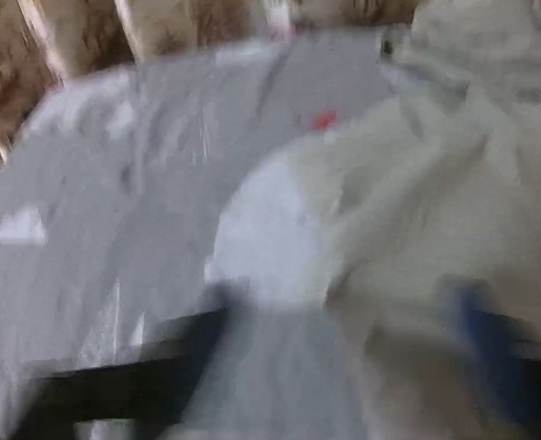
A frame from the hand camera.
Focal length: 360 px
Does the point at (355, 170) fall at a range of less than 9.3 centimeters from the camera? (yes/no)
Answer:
no
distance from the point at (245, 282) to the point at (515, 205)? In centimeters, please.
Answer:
16.4 centimeters
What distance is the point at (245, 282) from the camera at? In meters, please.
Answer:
0.191 meters
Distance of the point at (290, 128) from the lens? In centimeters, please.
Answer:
25.1 centimeters
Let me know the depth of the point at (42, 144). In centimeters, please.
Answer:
31.8 centimeters
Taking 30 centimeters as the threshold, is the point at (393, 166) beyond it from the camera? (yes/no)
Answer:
no
